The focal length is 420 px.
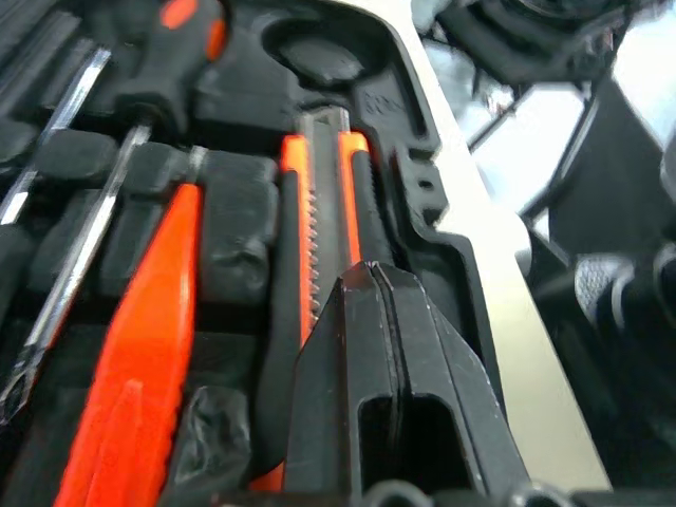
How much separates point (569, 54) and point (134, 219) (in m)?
1.23

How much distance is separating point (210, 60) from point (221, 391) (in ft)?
0.37

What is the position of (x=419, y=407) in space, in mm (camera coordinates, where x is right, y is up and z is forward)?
(11, -21, 58)

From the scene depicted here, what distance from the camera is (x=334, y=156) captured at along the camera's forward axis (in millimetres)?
126

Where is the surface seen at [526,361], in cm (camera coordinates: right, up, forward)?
(5.1, -2.9, 11.2)

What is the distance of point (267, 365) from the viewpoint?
0.273 ft

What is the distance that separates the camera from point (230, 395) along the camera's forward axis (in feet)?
0.26

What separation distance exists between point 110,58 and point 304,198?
3.02 inches

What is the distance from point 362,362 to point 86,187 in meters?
0.08

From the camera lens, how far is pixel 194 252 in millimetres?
98

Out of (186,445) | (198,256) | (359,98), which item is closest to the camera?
(186,445)

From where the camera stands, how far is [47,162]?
10.1 centimetres

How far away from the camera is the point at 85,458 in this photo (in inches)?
2.77

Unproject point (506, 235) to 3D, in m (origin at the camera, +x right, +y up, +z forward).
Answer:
(0.058, 0.007, 0.143)

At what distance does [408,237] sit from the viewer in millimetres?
111

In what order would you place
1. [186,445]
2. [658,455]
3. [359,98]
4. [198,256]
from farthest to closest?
[658,455] → [359,98] → [198,256] → [186,445]

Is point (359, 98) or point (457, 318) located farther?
point (359, 98)

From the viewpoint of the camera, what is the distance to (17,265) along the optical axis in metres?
0.09

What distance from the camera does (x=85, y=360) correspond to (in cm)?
8.1

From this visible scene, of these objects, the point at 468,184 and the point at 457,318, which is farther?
the point at 468,184

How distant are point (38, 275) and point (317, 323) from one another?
6.1cm

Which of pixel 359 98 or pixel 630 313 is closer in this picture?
pixel 359 98
